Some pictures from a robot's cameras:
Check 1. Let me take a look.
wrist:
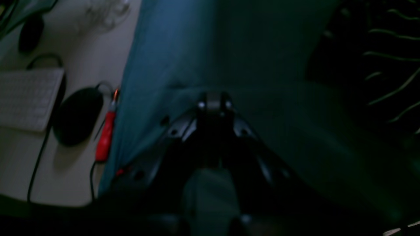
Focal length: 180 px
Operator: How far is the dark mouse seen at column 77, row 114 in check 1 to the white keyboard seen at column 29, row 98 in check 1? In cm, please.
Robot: 15.5 cm
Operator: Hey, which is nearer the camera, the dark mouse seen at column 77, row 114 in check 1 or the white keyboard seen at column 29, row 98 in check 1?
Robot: the dark mouse
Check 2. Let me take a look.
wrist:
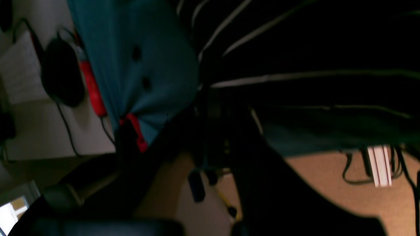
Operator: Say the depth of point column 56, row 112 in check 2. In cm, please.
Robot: 35.2 cm
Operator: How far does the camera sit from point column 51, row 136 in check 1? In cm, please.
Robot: 33.0 cm
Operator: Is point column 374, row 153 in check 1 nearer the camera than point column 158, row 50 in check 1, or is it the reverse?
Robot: point column 374, row 153 in check 1
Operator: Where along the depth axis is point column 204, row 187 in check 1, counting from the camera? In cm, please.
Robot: 23.5 cm
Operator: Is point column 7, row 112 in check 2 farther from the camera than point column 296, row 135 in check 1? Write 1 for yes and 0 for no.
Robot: 1
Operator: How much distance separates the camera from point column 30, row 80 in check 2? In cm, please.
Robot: 34.8 cm
